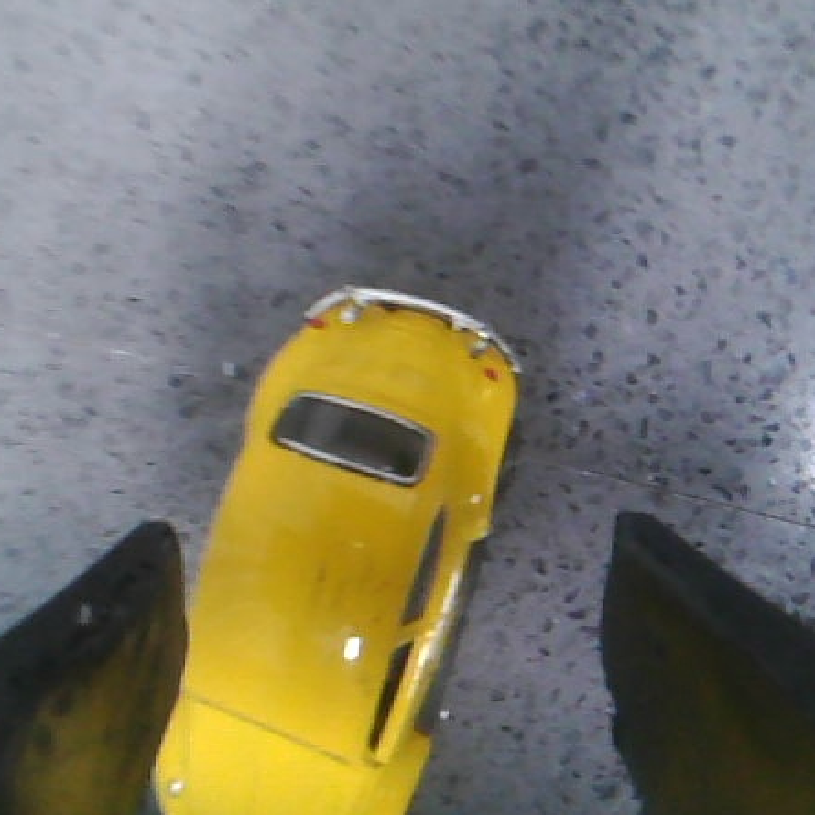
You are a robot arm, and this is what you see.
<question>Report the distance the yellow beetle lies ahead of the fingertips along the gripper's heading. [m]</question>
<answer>0.020 meters</answer>
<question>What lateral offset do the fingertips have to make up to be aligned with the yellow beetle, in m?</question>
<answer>Left: 0.009 meters</answer>
